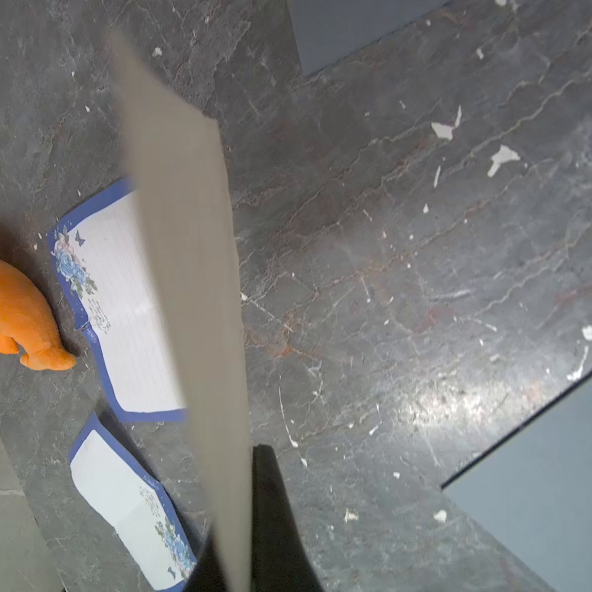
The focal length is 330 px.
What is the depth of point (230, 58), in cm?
17.0
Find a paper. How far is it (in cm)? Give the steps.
Pixel: (97, 243)
Edges: (87, 200), (140, 420)
Size in the image = √((140 − 87)² + (420 − 200)²) = 226 px
Real size ≈ 17.2 cm
Distance from the camera = focal length × real size ÷ size in the image = 330 × 17.2 ÷ 226 = 25.1 cm
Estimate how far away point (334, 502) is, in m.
0.205
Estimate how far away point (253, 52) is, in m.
0.163
